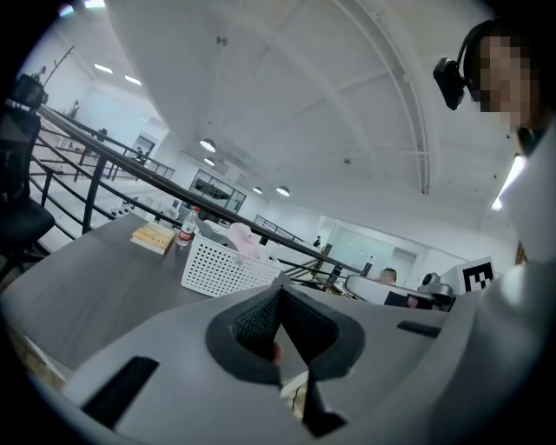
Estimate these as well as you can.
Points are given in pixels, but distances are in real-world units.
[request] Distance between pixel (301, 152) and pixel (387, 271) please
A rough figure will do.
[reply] around 13 ft
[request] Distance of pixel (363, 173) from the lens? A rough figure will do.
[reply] around 11 ft
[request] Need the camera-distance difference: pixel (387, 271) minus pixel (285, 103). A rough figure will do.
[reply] around -4 ft
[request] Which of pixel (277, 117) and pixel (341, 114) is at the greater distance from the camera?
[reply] pixel (277, 117)
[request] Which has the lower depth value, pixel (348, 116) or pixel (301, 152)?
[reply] pixel (348, 116)
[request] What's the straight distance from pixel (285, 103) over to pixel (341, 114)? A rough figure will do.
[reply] around 4 ft
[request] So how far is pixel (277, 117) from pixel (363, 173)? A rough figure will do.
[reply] around 9 ft
